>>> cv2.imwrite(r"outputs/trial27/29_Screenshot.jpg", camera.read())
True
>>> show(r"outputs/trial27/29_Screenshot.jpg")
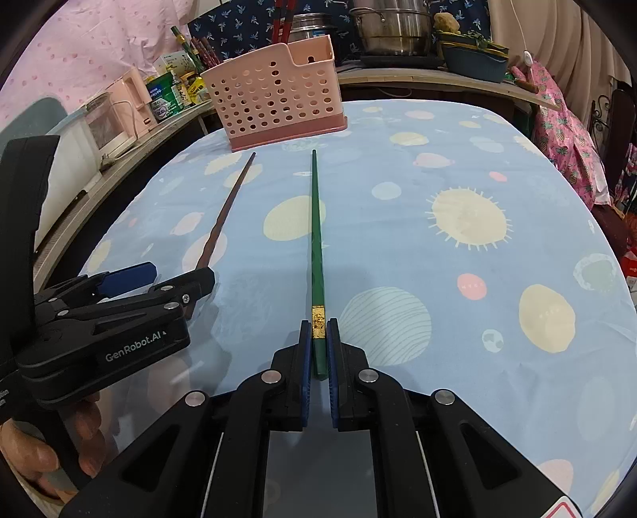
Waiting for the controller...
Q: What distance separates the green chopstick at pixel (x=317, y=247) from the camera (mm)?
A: 165 millimetres.
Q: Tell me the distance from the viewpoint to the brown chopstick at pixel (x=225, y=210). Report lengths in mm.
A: 227 millimetres.
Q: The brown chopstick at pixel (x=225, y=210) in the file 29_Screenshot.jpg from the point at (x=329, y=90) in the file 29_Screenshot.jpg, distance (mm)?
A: 211 millimetres.
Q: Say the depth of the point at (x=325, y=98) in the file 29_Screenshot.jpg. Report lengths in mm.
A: 278 millimetres.
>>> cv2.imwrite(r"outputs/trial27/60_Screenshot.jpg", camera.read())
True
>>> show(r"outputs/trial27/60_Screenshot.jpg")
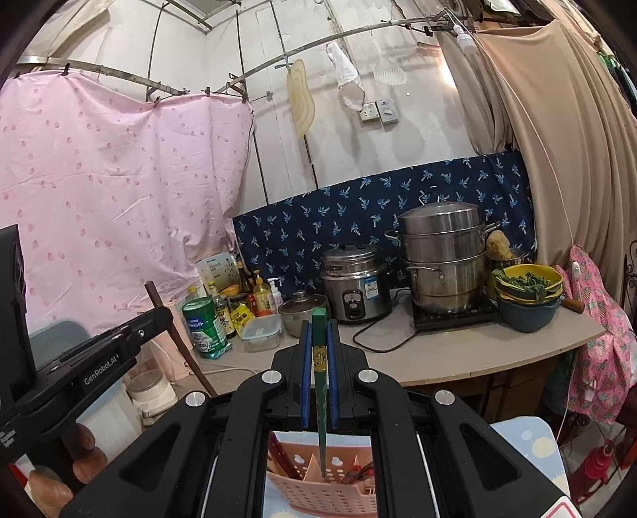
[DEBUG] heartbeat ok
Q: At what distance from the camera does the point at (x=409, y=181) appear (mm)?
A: 942 millimetres.
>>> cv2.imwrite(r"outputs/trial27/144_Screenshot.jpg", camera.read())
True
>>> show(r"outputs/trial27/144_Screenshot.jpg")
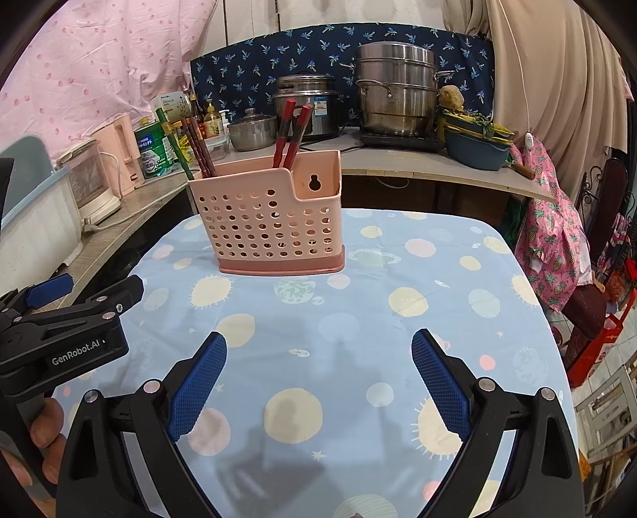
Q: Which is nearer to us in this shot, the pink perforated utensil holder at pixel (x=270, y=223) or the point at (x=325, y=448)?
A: The point at (x=325, y=448).
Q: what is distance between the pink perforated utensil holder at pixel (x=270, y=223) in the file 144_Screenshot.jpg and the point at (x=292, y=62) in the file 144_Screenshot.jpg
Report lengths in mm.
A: 1005 millimetres.
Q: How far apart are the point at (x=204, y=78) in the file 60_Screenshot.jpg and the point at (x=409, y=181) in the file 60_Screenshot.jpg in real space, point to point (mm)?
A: 1366 millimetres.
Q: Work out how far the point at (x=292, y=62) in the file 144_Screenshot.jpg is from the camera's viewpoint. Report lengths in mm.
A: 809 millimetres.
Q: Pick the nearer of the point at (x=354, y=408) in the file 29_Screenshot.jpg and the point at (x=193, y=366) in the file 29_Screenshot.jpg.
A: The point at (x=354, y=408) in the file 29_Screenshot.jpg.
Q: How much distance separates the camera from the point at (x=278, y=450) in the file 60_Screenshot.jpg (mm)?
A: 282 millimetres.
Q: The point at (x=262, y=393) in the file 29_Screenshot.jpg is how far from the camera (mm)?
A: 66 millimetres.
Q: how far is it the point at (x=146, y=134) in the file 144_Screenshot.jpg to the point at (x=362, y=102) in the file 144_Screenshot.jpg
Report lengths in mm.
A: 738 millimetres.
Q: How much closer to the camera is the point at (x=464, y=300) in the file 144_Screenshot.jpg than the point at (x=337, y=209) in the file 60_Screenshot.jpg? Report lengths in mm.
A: 800 millimetres.
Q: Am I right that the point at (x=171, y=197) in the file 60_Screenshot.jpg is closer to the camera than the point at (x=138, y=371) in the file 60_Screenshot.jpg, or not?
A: No.
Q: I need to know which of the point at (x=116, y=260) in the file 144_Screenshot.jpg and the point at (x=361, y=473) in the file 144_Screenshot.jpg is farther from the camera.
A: The point at (x=116, y=260) in the file 144_Screenshot.jpg.
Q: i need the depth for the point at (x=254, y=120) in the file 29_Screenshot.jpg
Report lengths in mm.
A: 301 millimetres.
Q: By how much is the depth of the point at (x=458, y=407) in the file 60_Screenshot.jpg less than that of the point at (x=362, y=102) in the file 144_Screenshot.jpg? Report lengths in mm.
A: 623 millimetres.
